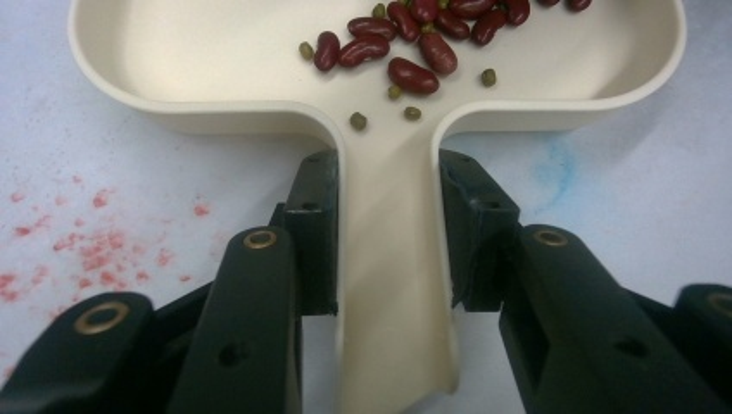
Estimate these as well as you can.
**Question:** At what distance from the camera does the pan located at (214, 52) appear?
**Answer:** Depth: 11.8 centimetres.

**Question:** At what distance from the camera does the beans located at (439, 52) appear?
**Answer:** Depth: 11.1 centimetres.

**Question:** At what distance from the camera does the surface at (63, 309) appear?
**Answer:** Depth: 11.2 centimetres.

